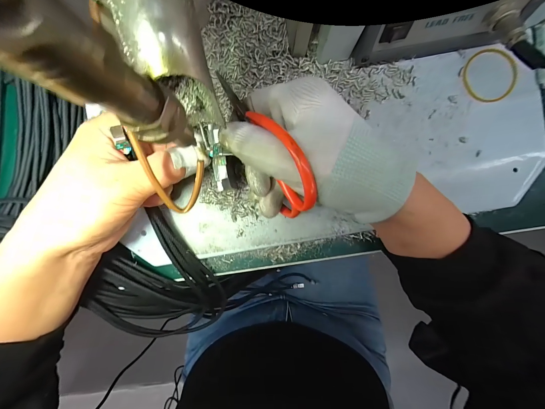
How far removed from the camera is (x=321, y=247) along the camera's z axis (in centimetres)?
23.0

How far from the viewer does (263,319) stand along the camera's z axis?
0.377 meters

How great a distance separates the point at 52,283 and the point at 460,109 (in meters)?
0.344

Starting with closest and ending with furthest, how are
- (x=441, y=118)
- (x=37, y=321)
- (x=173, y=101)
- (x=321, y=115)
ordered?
(x=173, y=101)
(x=321, y=115)
(x=37, y=321)
(x=441, y=118)

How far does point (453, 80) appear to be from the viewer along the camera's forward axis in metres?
0.210

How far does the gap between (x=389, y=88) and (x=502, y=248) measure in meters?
0.154

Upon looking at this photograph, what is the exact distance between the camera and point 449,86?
0.210 meters

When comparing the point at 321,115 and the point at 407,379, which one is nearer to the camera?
the point at 321,115

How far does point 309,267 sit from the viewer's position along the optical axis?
16.73 inches

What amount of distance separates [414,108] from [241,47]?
16.2 centimetres

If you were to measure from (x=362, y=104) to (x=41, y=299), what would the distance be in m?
0.285

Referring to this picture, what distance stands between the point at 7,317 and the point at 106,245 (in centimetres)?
6.9

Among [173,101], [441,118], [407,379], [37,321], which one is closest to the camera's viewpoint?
[173,101]

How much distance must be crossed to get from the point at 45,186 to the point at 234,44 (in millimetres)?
178

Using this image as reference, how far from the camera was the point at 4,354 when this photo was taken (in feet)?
0.569

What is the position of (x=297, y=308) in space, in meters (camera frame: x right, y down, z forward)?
(0.041, 0.174, 0.398)

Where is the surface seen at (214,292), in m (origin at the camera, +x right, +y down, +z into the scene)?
(-0.058, 0.088, 0.238)

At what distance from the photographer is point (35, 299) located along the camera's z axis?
0.158 meters

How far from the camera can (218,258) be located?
0.232 m

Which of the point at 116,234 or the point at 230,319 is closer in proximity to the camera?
the point at 116,234

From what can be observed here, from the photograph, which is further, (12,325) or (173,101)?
(12,325)

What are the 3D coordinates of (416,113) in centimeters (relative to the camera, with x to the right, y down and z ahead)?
(12.8, -8.1, 21.2)

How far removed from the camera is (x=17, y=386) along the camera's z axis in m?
0.173
